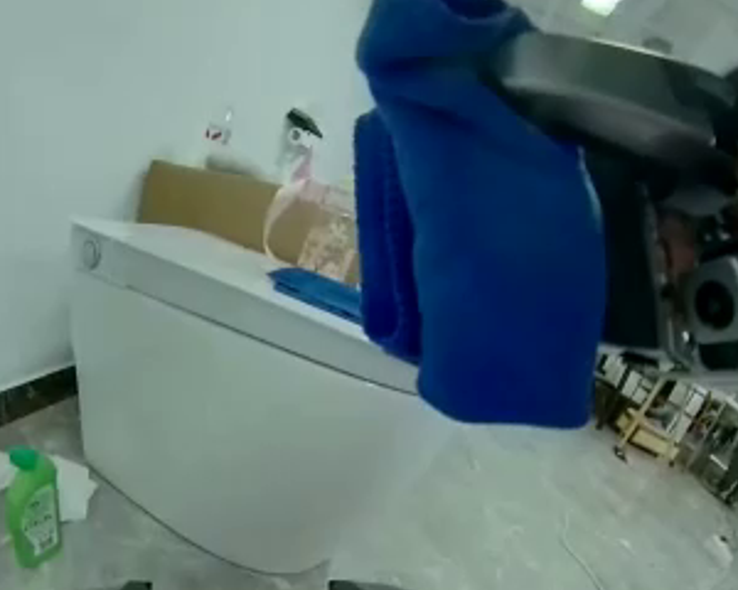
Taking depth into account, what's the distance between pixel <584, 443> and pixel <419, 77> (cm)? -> About 258 cm
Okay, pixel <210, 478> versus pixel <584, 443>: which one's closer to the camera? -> Pixel <210, 478>
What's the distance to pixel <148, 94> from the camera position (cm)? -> About 83 cm
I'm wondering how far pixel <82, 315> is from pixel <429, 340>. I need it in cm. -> About 61 cm
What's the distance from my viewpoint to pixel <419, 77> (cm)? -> About 10 cm
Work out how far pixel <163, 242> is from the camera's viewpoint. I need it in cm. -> About 54 cm
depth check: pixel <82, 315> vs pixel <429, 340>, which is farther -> Pixel <82, 315>
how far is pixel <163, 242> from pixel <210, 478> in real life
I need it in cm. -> About 39 cm
